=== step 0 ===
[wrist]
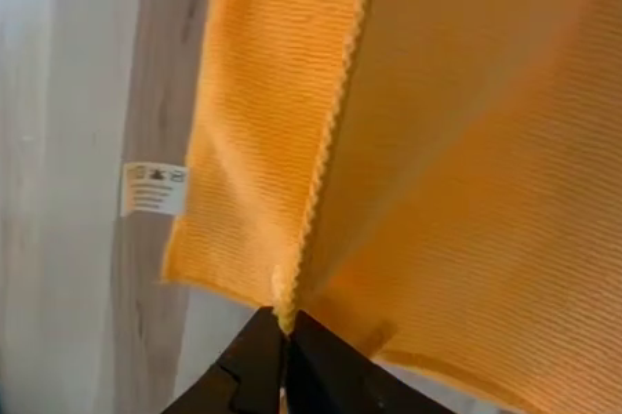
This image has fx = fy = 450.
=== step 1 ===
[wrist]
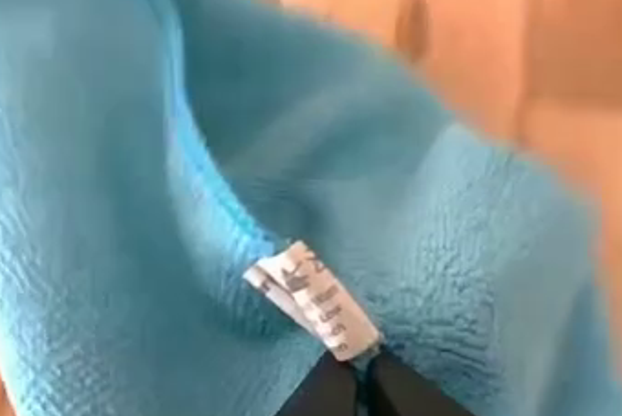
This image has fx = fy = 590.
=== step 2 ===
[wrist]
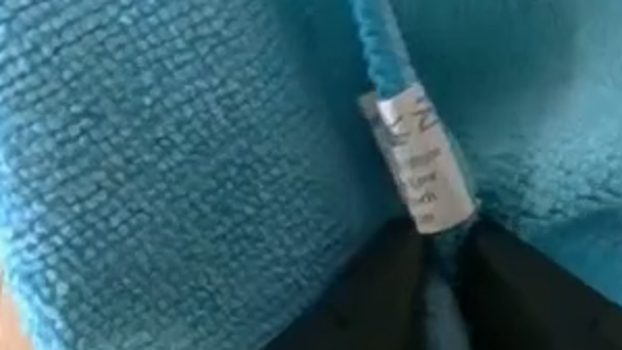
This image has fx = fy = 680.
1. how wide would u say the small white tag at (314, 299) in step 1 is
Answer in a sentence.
Edge to edge, the small white tag at (314, 299) in step 1 spans 11 millimetres.
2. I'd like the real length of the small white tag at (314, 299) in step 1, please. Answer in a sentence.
Along its longest axis, the small white tag at (314, 299) in step 1 measures 28 millimetres.
